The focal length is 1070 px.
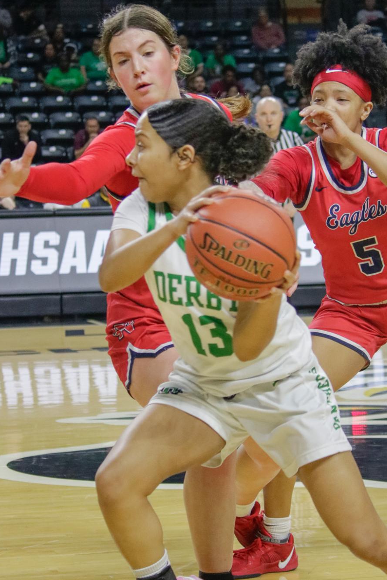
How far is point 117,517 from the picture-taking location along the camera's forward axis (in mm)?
2675

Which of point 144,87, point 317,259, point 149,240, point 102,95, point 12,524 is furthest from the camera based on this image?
point 102,95

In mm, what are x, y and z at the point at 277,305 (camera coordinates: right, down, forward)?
(205, 38, 2589)

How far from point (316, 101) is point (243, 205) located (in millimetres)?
1155

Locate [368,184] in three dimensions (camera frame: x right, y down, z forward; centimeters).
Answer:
(60, -36, 360)

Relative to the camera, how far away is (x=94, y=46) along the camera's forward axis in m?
14.2

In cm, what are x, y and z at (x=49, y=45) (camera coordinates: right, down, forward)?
(-201, -341, 1482)

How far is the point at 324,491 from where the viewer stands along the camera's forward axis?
2.71m

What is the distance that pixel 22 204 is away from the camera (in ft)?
36.7

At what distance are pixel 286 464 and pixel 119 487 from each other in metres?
0.45

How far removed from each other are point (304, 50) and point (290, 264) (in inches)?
56.5

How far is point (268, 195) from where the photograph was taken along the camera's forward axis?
11.3 feet

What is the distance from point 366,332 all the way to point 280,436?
99 cm

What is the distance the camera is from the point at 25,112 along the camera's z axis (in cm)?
1410

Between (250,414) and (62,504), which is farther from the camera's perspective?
(62,504)

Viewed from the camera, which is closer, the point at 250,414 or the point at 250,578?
the point at 250,414

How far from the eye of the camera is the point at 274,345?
277 centimetres

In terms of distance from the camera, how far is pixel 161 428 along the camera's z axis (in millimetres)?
2745

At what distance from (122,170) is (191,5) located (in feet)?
45.7

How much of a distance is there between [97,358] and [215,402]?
575 cm

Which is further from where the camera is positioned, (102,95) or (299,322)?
(102,95)

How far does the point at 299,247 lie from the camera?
35.1ft

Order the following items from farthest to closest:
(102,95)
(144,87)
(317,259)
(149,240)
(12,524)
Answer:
(102,95), (317,259), (12,524), (144,87), (149,240)
